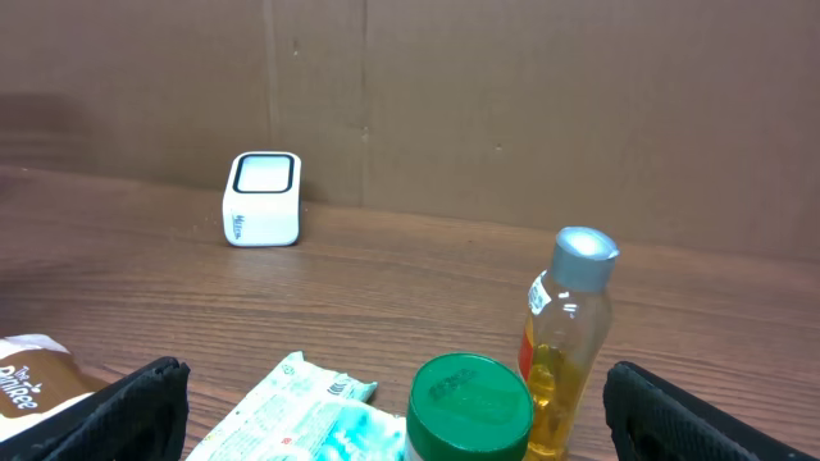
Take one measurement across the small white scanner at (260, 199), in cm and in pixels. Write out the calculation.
True span ≈ 9.1 cm
Edge pixels: (223, 199), (300, 199)
Apparent span = 300 - 223 = 77 px
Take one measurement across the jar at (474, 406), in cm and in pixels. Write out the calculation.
True span ≈ 6.2 cm
Edge pixels: (408, 406), (532, 406)
Apparent span = 532 - 408 = 124 px
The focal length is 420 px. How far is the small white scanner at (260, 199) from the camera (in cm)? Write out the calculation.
Distance from the camera = focal length * true span / apparent span = 420 * 9.1 / 77 = 49.6 cm
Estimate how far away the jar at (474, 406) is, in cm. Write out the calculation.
Distance from the camera = focal length * true span / apparent span = 420 * 6.2 / 124 = 21.0 cm
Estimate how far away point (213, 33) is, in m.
0.587
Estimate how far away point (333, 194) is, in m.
0.653
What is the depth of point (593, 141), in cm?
55.0
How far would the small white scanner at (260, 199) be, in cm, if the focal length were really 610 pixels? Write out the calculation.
Distance from the camera = focal length * true span / apparent span = 610 * 9.1 / 77 = 72.1 cm
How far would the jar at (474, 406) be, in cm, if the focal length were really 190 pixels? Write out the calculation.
Distance from the camera = focal length * true span / apparent span = 190 * 6.2 / 124 = 9.5 cm
